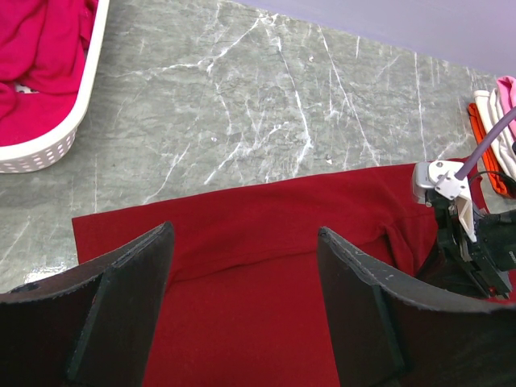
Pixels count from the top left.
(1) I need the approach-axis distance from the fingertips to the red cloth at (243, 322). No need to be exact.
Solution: About 3 cm along the axis.
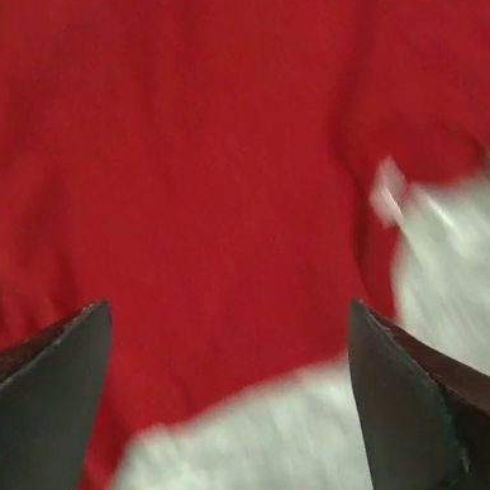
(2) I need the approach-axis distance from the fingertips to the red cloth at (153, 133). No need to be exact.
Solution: About 18 cm along the axis.
